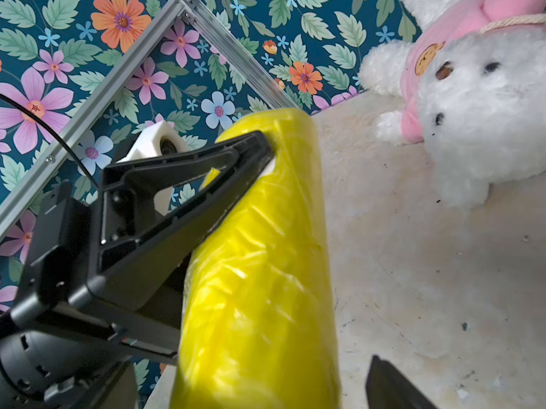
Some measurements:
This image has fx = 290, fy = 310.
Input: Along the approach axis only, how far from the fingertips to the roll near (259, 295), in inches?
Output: about 0.4 in
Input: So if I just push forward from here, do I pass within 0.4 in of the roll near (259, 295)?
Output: no
